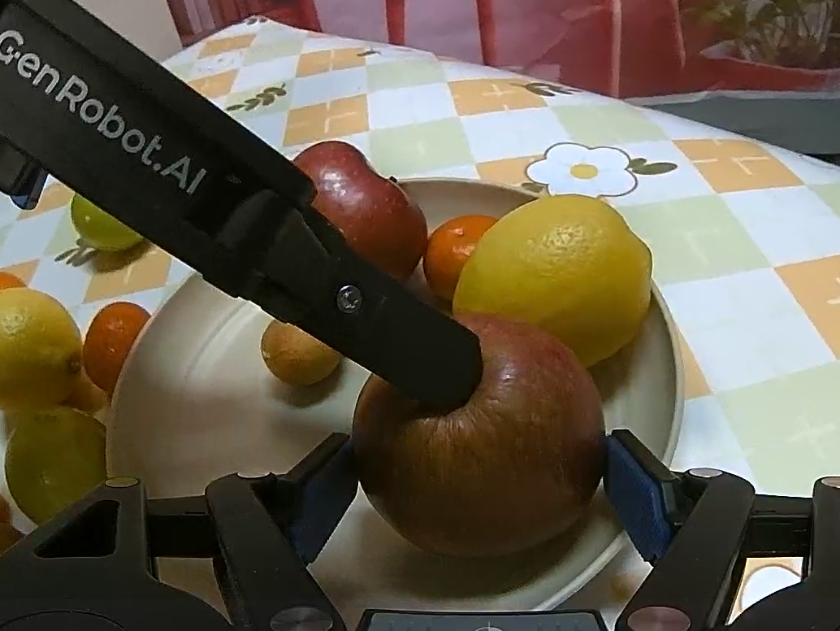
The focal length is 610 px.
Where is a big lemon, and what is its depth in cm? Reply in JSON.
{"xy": [19, 341], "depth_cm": 19.1}
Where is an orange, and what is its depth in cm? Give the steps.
Location: (452, 242)
Endpoints: (430, 286), (471, 215)
Size in pixels = √((471 - 430)² + (286 - 215)²) = 82 px
Physical size ≈ 3.1 cm
Distance = focal length · physical size / size in pixels = 610 · 3.1 / 82 = 23.1 cm
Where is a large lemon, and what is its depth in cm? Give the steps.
Location: (560, 264)
Endpoints: (483, 237), (648, 306)
Size in pixels = √((648 - 483)² + (306 - 237)²) = 179 px
Physical size ≈ 5.5 cm
Distance = focal length · physical size / size in pixels = 610 · 5.5 / 179 = 18.7 cm
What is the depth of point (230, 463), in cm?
19.3
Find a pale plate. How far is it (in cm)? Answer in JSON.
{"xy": [200, 411], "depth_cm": 20.9}
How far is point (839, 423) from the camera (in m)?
0.182
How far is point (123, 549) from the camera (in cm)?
6.5
